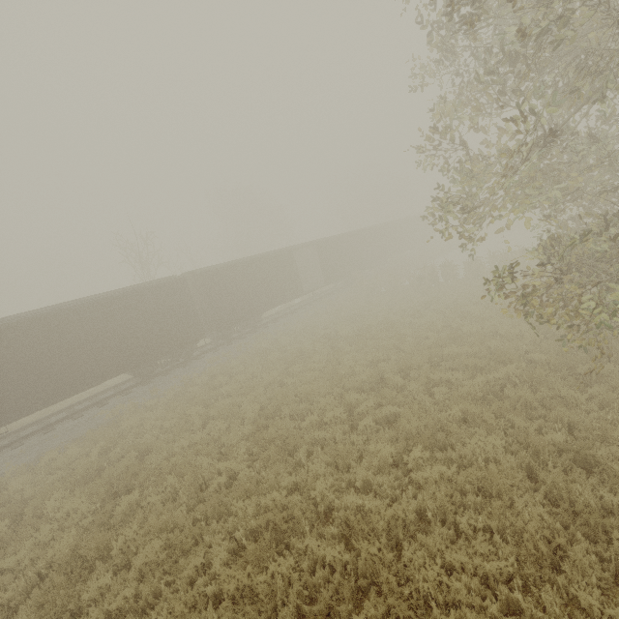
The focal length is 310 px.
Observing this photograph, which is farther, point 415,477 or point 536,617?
point 415,477

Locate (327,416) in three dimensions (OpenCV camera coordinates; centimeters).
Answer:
(51, 306, 885)

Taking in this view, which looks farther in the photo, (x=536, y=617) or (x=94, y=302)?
(x=94, y=302)

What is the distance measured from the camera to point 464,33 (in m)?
6.64

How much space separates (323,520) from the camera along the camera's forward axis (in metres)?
6.30

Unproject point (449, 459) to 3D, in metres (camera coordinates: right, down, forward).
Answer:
(3.10, 3.33, 6.86)

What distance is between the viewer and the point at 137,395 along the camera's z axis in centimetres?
1508

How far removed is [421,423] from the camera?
25.2 feet

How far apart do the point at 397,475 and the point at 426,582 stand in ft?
7.03

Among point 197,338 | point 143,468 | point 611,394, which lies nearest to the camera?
point 611,394

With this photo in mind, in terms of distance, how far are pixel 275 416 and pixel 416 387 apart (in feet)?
15.5

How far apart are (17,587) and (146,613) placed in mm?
3107

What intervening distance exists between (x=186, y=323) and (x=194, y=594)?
1348 centimetres

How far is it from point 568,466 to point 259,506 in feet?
20.1

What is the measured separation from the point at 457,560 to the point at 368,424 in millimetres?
3929

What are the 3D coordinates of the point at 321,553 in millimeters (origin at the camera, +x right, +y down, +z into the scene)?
(207, 4183, 5301)

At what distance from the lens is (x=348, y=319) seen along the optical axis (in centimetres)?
1919

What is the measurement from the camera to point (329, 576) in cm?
500

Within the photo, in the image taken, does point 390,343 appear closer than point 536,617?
No

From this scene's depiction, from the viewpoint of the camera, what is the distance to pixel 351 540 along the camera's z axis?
217 inches

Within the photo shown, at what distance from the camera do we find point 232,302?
763 inches

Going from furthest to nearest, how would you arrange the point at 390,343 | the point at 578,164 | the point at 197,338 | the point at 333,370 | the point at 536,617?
the point at 197,338, the point at 390,343, the point at 333,370, the point at 578,164, the point at 536,617
